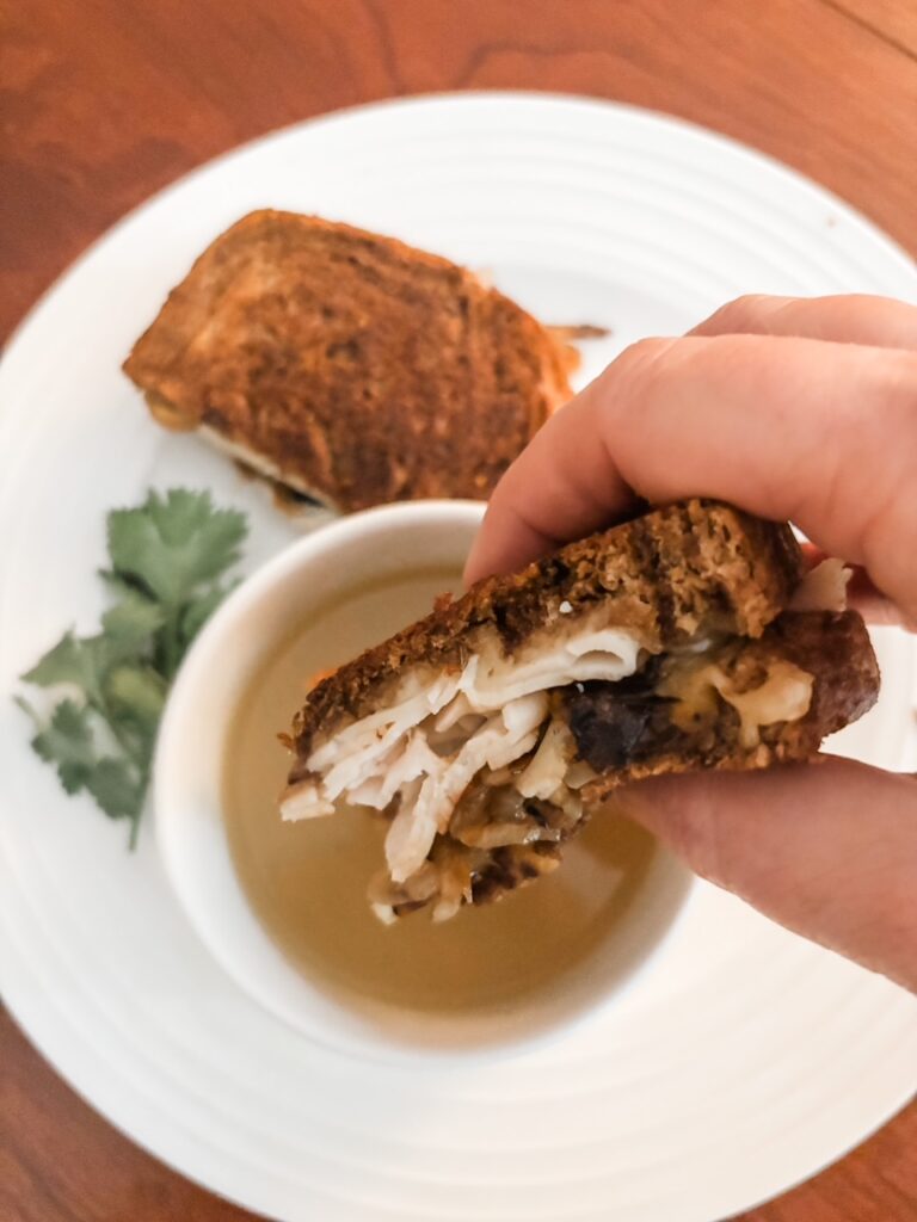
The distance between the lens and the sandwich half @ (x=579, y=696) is 11.4 in.
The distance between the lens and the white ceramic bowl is 14.1 in.
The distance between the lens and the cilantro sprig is 14.8 in.
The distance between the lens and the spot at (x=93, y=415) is 15.1 in.
